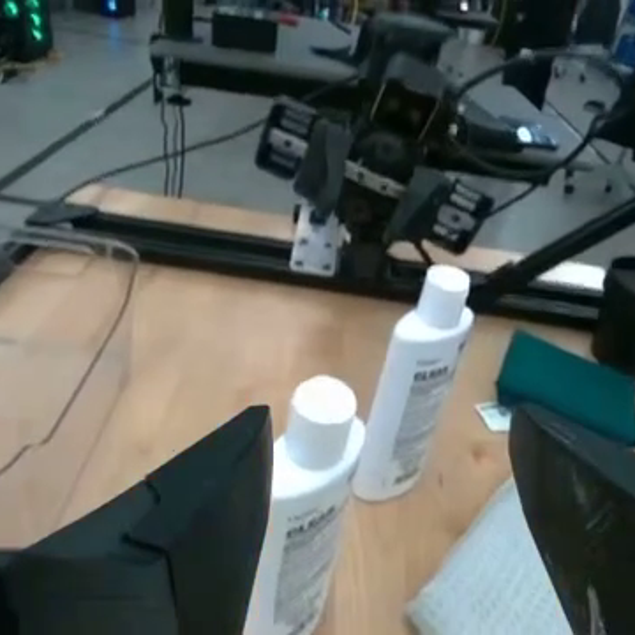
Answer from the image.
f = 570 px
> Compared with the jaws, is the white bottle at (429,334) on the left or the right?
Right for the white bottle at (429,334).
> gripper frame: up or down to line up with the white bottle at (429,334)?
The gripper should go down.
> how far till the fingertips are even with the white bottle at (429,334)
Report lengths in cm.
About 22.4cm.
